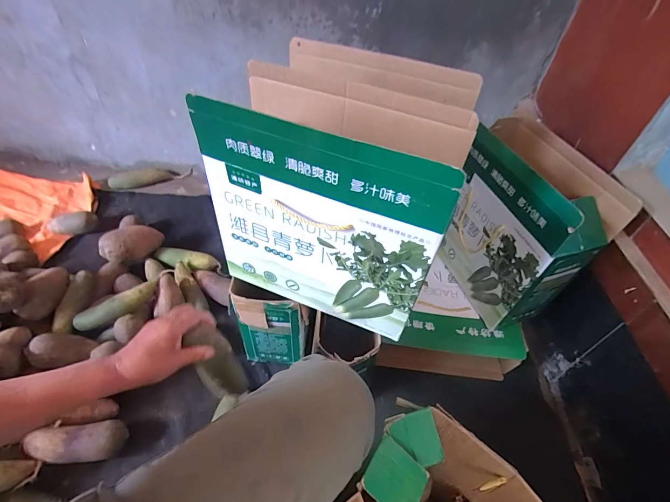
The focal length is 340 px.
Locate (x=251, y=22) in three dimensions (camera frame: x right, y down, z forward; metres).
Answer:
(-0.212, -0.581, 0.860)

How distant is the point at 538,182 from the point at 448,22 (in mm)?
580

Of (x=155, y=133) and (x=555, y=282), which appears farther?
(x=155, y=133)

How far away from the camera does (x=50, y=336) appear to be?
0.67 metres

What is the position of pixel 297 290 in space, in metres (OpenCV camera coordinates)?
(-0.068, 0.070, 0.609)

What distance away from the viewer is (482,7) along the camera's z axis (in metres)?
0.86

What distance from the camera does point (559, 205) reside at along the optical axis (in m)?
0.55

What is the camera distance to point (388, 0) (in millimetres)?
864

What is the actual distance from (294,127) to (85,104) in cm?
103.6

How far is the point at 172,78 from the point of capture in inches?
39.69

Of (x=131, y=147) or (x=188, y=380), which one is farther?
(x=131, y=147)

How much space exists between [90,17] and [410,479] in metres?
1.19

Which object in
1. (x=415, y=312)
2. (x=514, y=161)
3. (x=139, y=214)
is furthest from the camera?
(x=139, y=214)

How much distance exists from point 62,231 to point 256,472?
1041 millimetres

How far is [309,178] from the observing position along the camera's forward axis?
0.42 m

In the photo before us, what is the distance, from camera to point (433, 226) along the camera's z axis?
39.7 cm

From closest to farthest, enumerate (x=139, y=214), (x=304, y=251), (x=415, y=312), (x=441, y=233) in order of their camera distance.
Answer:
1. (x=441, y=233)
2. (x=304, y=251)
3. (x=415, y=312)
4. (x=139, y=214)

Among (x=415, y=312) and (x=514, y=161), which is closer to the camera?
(x=514, y=161)

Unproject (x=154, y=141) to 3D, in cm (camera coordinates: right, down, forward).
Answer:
(-62.1, -37.6, 116.5)

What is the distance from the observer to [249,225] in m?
0.54

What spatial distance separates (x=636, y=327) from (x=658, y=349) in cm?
4.5

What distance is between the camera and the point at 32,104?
1029 mm

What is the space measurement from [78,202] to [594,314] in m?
1.46
